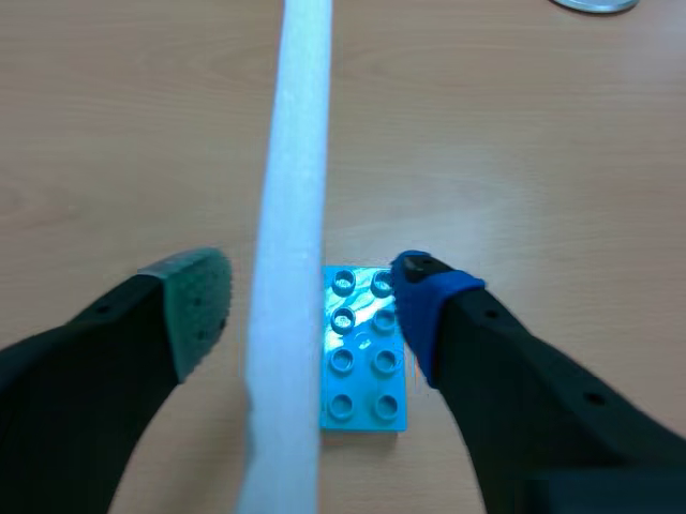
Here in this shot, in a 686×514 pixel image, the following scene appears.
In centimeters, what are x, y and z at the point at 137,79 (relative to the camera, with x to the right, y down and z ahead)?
(-13.0, -10.7, 25.4)

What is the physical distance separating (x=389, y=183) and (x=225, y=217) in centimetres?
8.9

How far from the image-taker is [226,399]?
17.6 cm

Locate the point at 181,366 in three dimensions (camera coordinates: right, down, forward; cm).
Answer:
(-4.8, 3.2, 11.9)

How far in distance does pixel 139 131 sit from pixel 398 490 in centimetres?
22.6

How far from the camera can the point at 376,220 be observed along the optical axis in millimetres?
220

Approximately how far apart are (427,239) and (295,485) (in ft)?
0.420

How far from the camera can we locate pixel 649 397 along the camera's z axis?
0.187m

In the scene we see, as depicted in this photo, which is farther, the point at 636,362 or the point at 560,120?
the point at 560,120

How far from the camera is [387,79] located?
0.267m

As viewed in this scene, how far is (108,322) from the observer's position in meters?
0.088

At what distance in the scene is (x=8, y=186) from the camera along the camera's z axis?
214 millimetres

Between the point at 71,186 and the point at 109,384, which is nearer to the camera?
the point at 109,384

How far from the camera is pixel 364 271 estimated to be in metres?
0.186

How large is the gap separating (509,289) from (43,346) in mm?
189

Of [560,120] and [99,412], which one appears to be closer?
[99,412]

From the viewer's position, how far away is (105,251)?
0.664ft

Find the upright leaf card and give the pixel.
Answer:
[288,267]
